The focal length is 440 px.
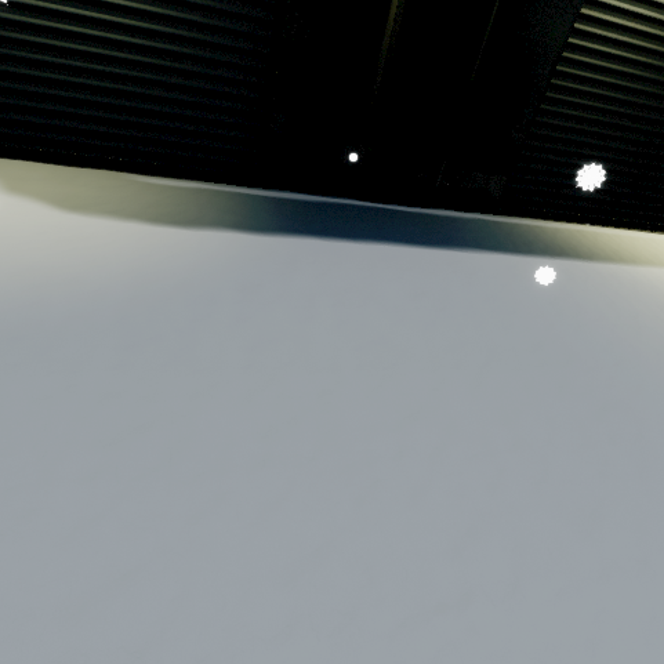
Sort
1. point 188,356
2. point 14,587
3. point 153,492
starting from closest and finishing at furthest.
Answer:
1. point 14,587
2. point 153,492
3. point 188,356

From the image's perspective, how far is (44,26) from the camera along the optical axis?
13.1 feet

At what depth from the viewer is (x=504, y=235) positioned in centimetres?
507

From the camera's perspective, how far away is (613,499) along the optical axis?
2071 millimetres

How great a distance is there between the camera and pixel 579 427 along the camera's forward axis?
2.46 metres

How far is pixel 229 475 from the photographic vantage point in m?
1.75

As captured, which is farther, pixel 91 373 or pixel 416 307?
pixel 416 307

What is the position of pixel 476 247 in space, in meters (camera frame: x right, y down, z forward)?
(1.47, -0.85, 4.54)

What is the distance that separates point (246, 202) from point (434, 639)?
12.8ft

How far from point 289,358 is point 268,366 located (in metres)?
0.14

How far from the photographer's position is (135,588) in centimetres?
135

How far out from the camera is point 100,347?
2224mm

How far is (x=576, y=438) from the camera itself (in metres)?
2.38

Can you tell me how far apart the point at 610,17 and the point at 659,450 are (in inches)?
204

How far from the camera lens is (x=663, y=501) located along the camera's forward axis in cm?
212

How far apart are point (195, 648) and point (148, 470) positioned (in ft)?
2.21

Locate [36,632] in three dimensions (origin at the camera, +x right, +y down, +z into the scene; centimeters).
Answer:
(-83, 85, 121)

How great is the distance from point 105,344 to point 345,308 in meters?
1.49

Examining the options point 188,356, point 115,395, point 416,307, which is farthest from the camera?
point 416,307

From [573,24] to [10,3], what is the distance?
541 cm

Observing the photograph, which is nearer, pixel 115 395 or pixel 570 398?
pixel 115 395

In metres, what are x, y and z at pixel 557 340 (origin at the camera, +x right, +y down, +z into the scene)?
(1.64, 0.06, 3.25)

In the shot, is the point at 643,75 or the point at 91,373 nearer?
the point at 91,373
